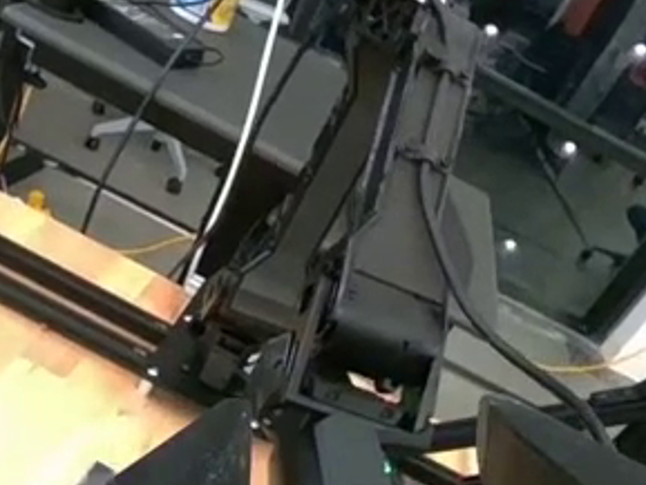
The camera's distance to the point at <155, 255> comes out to 250.7 cm.
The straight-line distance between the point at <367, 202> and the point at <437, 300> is 6.5 cm.
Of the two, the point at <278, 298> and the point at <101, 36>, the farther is the point at <101, 36>.
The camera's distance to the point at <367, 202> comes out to 40.0 cm.
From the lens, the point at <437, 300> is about 38.8 cm away.
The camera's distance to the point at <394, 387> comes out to 38.3 cm.
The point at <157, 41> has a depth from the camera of 103.3 cm.
